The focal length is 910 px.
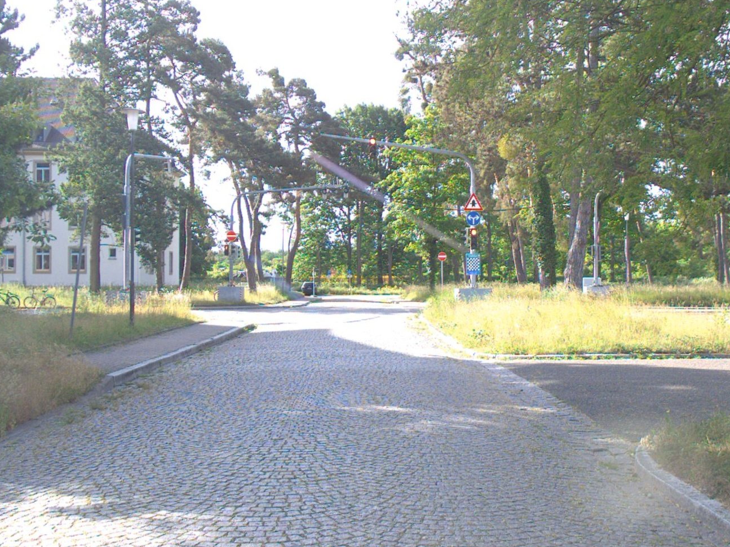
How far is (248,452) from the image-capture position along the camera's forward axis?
8080 millimetres

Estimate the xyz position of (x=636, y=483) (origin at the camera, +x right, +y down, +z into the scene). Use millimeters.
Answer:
(2152, 1588, 7147)

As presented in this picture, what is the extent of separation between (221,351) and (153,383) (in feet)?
21.3

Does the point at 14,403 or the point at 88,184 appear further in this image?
the point at 88,184

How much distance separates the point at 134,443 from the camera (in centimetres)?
897

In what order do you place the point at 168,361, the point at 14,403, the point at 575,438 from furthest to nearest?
the point at 168,361 → the point at 14,403 → the point at 575,438

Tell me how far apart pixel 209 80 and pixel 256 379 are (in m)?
43.2

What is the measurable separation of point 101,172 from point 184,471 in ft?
150

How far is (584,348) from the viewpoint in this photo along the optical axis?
18653mm

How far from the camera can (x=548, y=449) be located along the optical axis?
27.7 ft

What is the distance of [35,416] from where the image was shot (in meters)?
10.7

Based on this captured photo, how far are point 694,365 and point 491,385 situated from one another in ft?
14.4

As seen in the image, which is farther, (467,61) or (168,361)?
(168,361)

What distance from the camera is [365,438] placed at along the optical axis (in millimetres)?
8754

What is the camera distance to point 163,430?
9654mm

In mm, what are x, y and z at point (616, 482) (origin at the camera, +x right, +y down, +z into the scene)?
(2010, 1595, 7227)

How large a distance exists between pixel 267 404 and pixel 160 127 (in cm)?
4615

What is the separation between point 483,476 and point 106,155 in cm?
4862

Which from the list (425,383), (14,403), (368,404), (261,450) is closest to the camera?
(261,450)

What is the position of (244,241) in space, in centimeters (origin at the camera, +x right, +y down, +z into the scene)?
(-815, -203, 6204)

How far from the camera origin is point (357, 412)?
1055 centimetres

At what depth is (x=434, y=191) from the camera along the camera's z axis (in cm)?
6879

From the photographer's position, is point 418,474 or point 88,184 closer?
point 418,474
